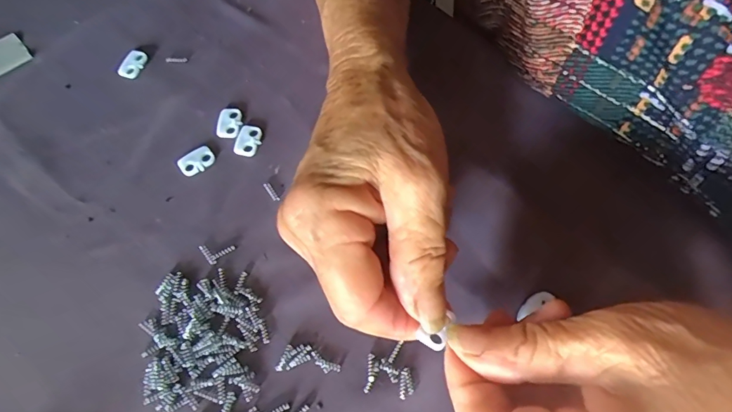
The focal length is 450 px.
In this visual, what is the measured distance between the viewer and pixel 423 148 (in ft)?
0.54

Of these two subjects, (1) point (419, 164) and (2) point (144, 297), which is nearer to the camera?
(1) point (419, 164)

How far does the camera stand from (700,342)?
14.0cm

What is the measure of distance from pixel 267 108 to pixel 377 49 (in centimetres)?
9.6

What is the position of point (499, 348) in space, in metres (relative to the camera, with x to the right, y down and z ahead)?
(0.047, 0.051, 0.159)

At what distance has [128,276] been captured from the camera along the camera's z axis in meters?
0.22

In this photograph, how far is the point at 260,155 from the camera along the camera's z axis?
24.8 cm

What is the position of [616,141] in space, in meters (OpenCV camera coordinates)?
(0.136, -0.035, 0.243)

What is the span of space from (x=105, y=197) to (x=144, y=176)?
2.2cm

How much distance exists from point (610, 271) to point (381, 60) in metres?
0.15

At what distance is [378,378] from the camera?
20.3cm

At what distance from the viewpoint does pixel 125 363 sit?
0.672ft

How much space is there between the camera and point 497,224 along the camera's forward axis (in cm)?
23.3

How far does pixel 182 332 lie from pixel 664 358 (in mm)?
192

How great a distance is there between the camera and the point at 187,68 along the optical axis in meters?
0.27

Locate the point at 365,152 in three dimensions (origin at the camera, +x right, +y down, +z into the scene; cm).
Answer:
(0.0, -1.9, 16.1)

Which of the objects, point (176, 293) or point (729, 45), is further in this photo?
point (176, 293)

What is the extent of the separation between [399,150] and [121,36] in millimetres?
203

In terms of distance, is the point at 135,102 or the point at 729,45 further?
the point at 135,102

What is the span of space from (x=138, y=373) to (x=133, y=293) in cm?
3.7

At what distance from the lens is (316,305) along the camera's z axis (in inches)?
8.52

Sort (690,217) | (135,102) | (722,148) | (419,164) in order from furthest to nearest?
(135,102)
(690,217)
(722,148)
(419,164)

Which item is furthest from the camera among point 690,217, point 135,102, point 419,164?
point 135,102
